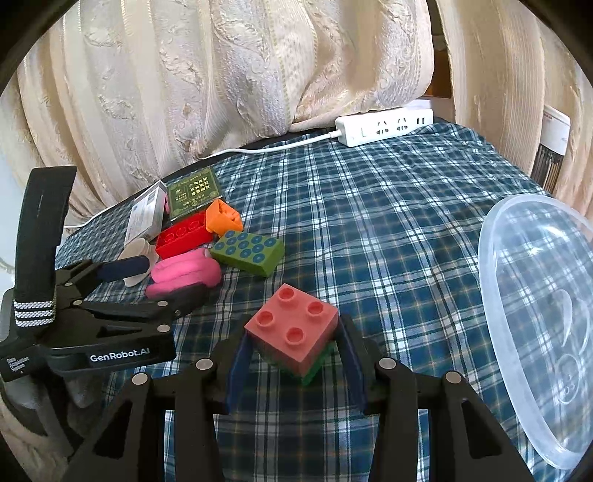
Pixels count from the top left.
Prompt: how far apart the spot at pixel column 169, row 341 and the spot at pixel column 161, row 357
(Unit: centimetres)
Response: 1.2 centimetres

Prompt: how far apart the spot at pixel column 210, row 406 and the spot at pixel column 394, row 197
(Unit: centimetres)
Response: 21.7 centimetres

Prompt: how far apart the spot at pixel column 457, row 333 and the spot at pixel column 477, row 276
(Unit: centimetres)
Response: 5.1 centimetres

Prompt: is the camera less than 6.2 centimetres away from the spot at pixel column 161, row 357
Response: No

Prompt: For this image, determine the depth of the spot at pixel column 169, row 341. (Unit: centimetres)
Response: 10.0 centimetres

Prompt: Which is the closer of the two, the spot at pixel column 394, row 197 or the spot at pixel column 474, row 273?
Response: The spot at pixel column 474, row 273

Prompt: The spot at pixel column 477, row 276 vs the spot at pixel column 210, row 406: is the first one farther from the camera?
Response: Yes

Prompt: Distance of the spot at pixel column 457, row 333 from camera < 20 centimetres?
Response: Yes

